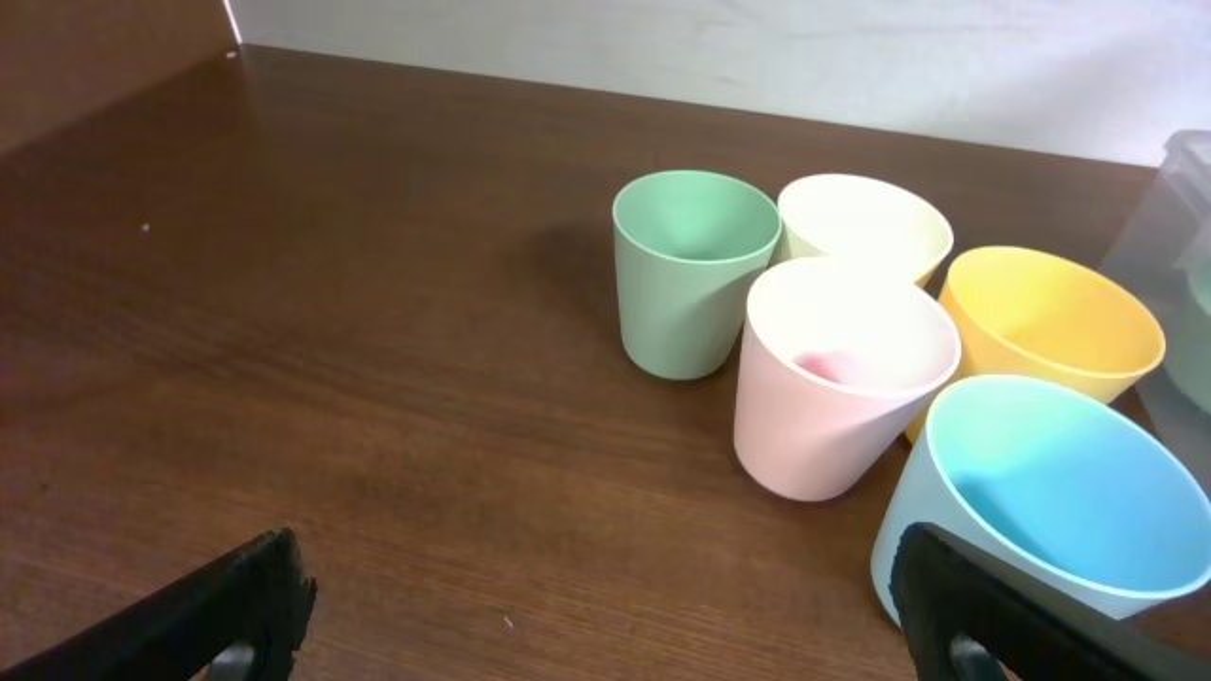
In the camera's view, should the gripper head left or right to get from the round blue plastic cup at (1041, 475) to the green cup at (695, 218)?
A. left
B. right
A.
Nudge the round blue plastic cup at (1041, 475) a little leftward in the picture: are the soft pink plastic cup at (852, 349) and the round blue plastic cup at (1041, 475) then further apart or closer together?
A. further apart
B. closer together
B.
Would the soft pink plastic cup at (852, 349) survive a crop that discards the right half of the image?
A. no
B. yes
A.
